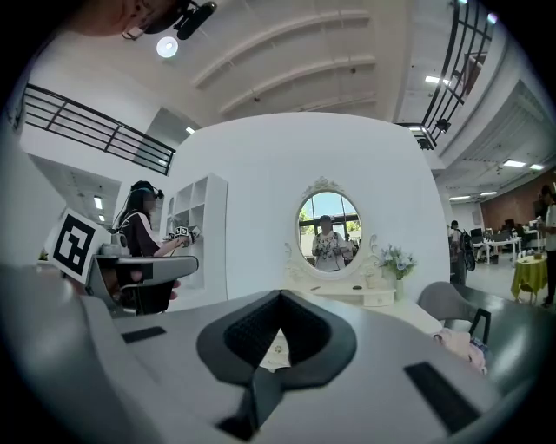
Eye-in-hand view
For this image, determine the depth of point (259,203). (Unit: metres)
1.061 metres
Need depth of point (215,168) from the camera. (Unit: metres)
1.380 metres
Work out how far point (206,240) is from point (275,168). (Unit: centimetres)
85.3 centimetres
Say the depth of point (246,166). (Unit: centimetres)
118.9 centimetres
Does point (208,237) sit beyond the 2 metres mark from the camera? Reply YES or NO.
NO
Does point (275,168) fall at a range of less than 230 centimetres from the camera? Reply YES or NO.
YES
